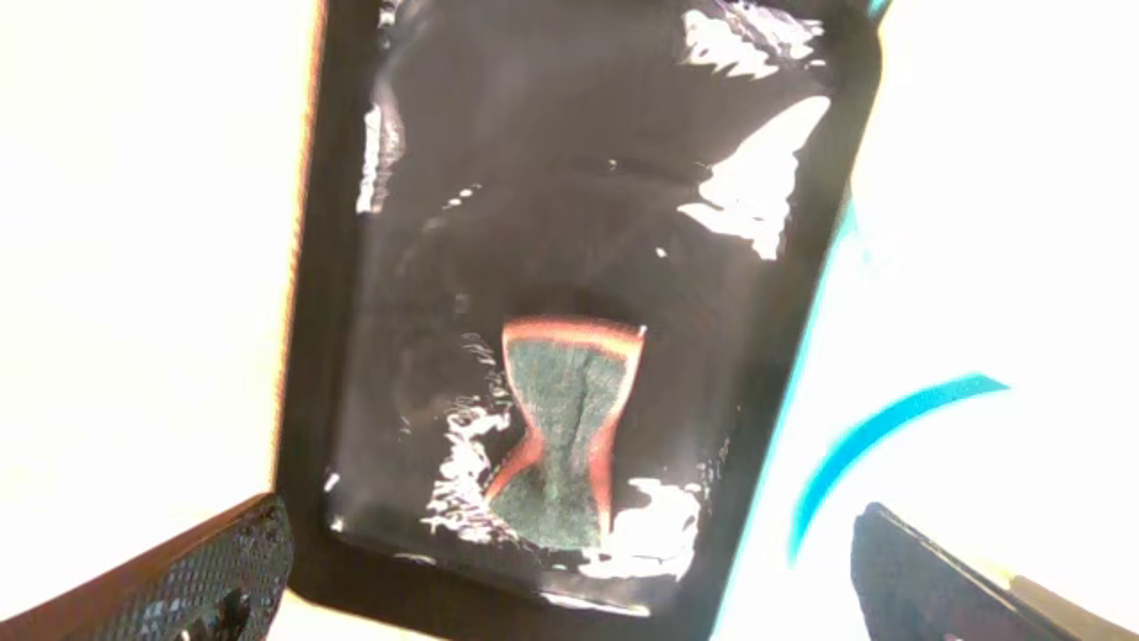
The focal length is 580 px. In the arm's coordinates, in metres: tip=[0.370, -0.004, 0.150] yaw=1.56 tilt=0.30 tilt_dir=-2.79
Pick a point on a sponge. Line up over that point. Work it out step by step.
Sponge: at (572, 355)
Where the gripper would land: (607, 351)
Offset right in the image ≈ -0.014 m
Offset up in the image ≈ -0.002 m
Image right, in the arm's axes = (cos(yaw), sin(yaw)) = (cos(1.56), sin(1.56)) = (0.011, 1.000)
Image up, in the arm's axes = (-sin(yaw), cos(yaw)) = (-1.000, 0.011)
Move = offset right * image right + offset up * image up = -0.014 * (0.011, 1.000) + (-0.002) * (-1.000, 0.011) = (0.002, -0.014) m
Goal = tip + move = (0.370, -0.004) + (0.002, -0.014) = (0.372, -0.018) m
Distance to move = sqrt(0.002^2 + (-0.014)^2) = 0.014 m
Lined up to begin with (within 0.02 m)? 0.014 < 0.02, so yes
